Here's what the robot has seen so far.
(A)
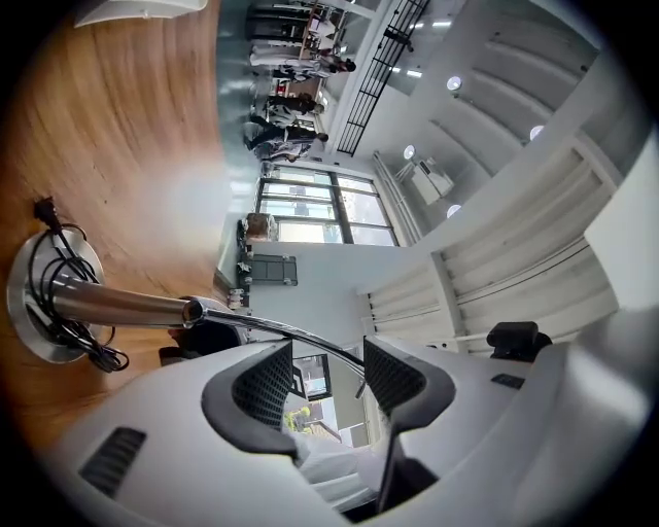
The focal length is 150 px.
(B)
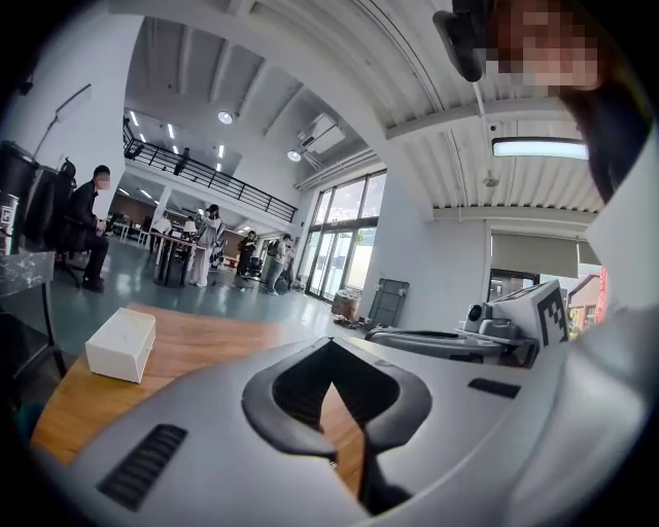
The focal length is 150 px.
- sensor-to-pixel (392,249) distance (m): 3.19
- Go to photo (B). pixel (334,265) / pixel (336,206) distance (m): 2.23
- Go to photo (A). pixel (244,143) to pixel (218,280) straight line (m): 2.51
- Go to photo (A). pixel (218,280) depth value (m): 1.91
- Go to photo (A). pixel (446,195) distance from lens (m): 3.96
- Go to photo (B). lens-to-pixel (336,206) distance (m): 5.51
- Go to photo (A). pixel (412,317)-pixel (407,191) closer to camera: pixel (412,317)
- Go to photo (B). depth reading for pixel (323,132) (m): 4.03
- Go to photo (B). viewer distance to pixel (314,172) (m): 6.04
